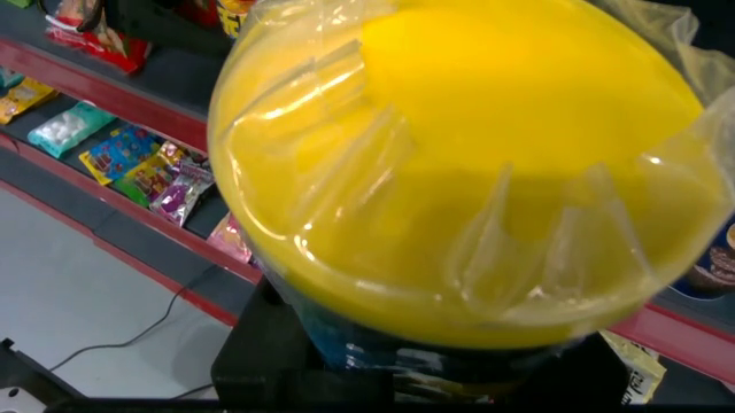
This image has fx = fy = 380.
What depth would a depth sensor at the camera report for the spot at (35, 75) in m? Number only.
0.530

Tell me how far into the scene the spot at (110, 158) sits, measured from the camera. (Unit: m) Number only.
0.918

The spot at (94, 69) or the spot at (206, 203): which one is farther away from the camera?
spot at (206, 203)

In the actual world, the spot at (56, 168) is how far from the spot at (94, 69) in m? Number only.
0.654

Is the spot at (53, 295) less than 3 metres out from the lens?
yes

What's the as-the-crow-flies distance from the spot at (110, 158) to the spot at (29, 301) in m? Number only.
0.766

